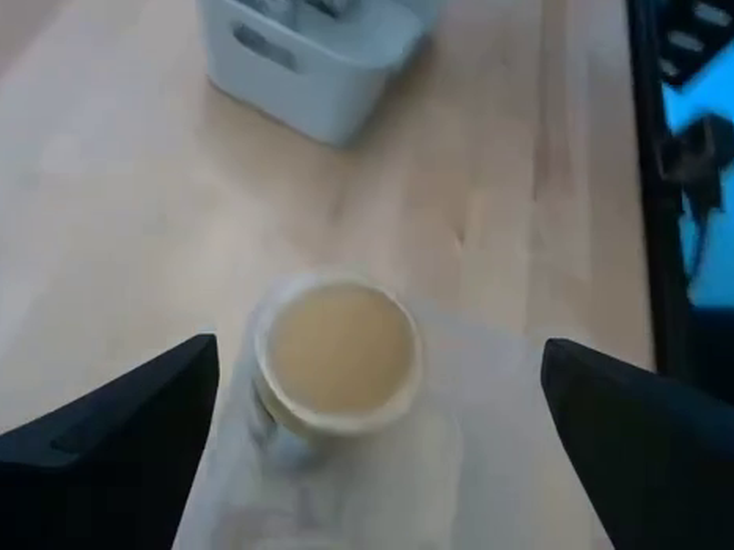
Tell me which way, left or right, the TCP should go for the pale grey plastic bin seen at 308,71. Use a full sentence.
Relative to my fingers, the pale grey plastic bin seen at 308,71 is on my left.

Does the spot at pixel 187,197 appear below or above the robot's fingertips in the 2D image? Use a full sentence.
The spot at pixel 187,197 appears above the robot's fingertips in the 2D image.

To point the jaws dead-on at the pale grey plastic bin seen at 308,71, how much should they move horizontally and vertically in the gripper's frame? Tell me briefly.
Move 1.9 centimeters to the left and 6.5 centimeters up.

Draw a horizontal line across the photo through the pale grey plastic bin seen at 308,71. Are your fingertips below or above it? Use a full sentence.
The fingertips appear below the pale grey plastic bin seen at 308,71 in the photo.

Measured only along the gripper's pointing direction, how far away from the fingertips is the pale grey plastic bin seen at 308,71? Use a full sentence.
Along the gripper's pointing direction, the pale grey plastic bin seen at 308,71 lies ahead of the fingertips by 24.0 centimeters.

